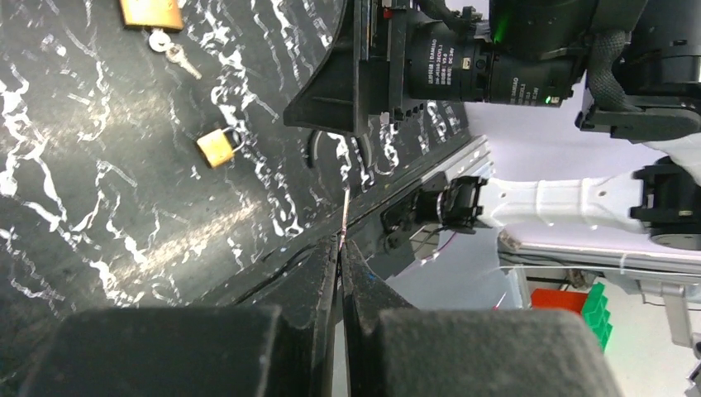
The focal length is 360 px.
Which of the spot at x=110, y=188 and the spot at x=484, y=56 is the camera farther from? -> the spot at x=110, y=188
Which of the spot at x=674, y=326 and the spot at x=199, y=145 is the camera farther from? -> the spot at x=674, y=326
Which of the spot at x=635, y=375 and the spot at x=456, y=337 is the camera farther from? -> the spot at x=635, y=375
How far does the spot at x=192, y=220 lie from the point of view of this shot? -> 41 cm
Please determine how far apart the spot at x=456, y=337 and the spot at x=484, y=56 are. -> 24 cm
